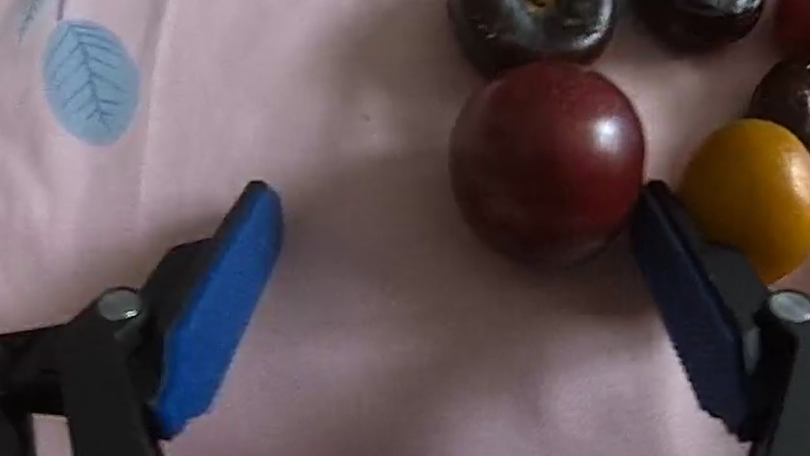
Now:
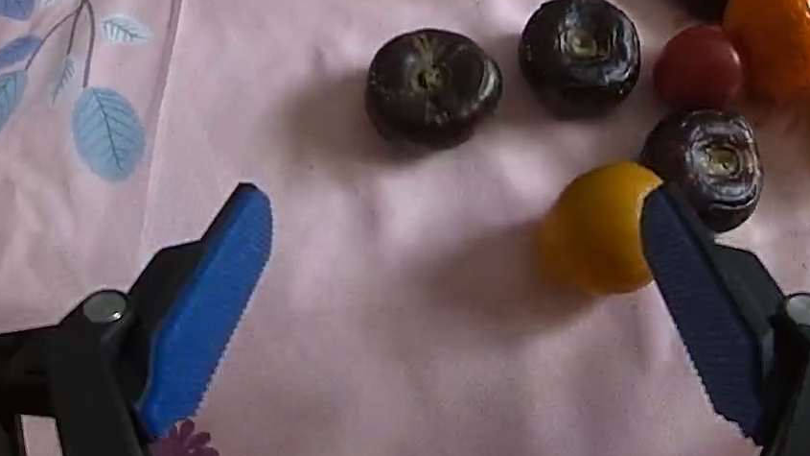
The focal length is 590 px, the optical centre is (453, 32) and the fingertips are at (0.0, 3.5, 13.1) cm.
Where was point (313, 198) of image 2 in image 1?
[369, 156]
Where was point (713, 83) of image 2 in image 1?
out of view
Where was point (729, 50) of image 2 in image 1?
out of view
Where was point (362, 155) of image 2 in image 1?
[438, 94]
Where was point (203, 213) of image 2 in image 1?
[217, 190]
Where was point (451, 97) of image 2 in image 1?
[567, 17]
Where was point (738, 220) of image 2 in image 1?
out of view
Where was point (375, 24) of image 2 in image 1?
out of view
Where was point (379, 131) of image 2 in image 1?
[471, 61]
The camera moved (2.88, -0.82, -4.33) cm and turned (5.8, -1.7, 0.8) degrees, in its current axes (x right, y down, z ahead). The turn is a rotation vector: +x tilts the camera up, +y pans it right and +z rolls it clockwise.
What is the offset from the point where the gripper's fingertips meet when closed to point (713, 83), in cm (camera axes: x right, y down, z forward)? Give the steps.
Match in image 1: out of view, so can't triangulate
Depth by eye ≈ 17.6 cm
Right of the camera ≈ 8.3 cm
Down from the camera ≈ 1.6 cm
Offset = (right, down, depth) − fingertips = (8.3, 1.6, 17.6) − (0.0, 3.5, 13.1) = (8.3, -1.9, 4.5) cm
Is that point where the fingertips would close? no
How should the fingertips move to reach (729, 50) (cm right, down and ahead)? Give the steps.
Match in image 1: out of view, so can't triangulate
Depth by eye ≈ 17.7 cm
Right of the camera ≈ 9.0 cm
Down from the camera ≈ 0.6 cm
Offset = (right, down, depth) − fingertips = (9.0, 0.6, 17.7) − (0.0, 3.5, 13.1) = (9.0, -2.9, 4.6) cm
Is that point where the fingertips would close? no
